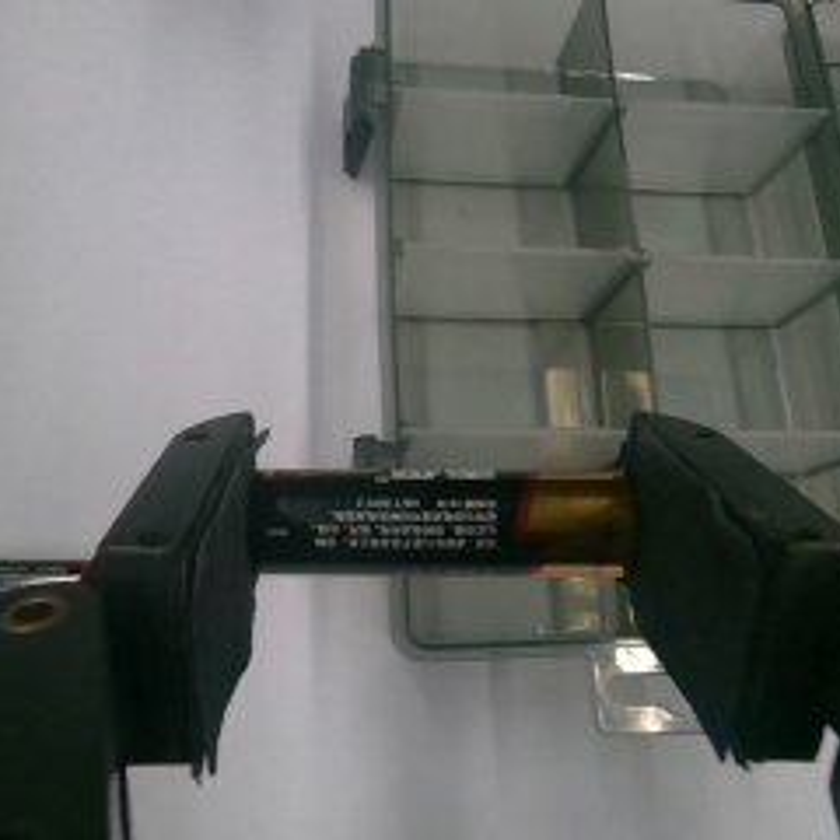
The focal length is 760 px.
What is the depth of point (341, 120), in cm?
25.0
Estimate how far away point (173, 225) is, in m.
0.23
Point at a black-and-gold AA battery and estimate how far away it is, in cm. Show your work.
Pixel: (383, 519)
Edge pixels: (253, 519), (631, 524)
Size in pixels = √((631 - 253)² + (524 - 519)²) = 378 px
Actual size ≈ 4.2 cm
Depth = focal length × actual size / size in pixels = 760 × 4.2 / 378 = 8.4 cm
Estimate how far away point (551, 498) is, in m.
0.09
